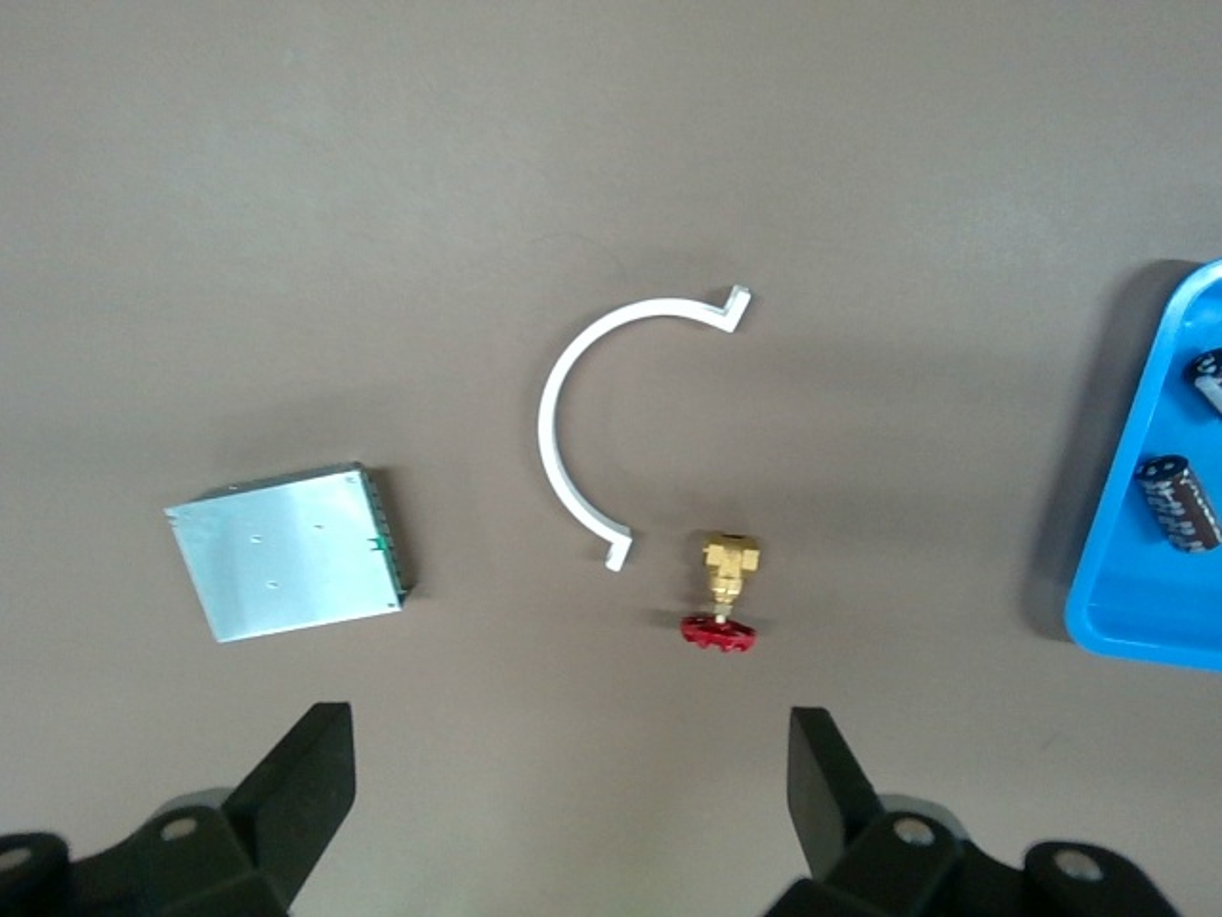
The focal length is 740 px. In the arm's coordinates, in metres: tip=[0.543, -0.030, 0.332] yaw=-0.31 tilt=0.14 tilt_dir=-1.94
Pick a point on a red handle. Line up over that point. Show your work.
Red handle: at (718, 633)
Where the gripper would land: (605, 445)
Gap right in the image ≈ 0.073 m
Gap up in the image ≈ -0.122 m
Image right, in the arm's axes = (cos(yaw), sin(yaw)) = (cos(-0.31), sin(-0.31)) = (0.952, -0.305)
Image up, in the arm's axes = (-sin(yaw), cos(yaw)) = (0.305, 0.952)
Move = gap right × image right + gap up × image up = 0.073 × (0.952, -0.305) + (-0.122) × (0.305, 0.952) = (0.032, -0.138) m
Goal = tip + move = (0.543, -0.030) + (0.032, -0.138) = (0.575, -0.168) m
Distance to move = √(0.032² + (-0.138)²) = 0.142 m
Lined up before the move (within 0.02 m)? 0.142 ≥ 0.02, so no
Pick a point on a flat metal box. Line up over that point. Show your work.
Flat metal box: at (287, 549)
Where the gripper would land: (605, 445)
Gap right in the image ≈ -0.204 m
Gap up in the image ≈ -0.057 m
Image right, in the arm's axes = (cos(yaw), sin(yaw)) = (cos(-0.31), sin(-0.31)) = (0.952, -0.305)
Image up, in the arm's axes = (-sin(yaw), cos(yaw)) = (0.305, 0.952)
Move = gap right × image right + gap up × image up = -0.204 × (0.952, -0.305) + (-0.057) × (0.305, 0.952) = (-0.212, 0.008) m
Goal = tip + move = (0.543, -0.030) + (-0.212, 0.008) = (0.331, -0.022) m
Distance to move = √((-0.212)² + 0.008²) = 0.212 m
Lined up before the move (within 0.02 m)? 0.212 ≥ 0.02, so no
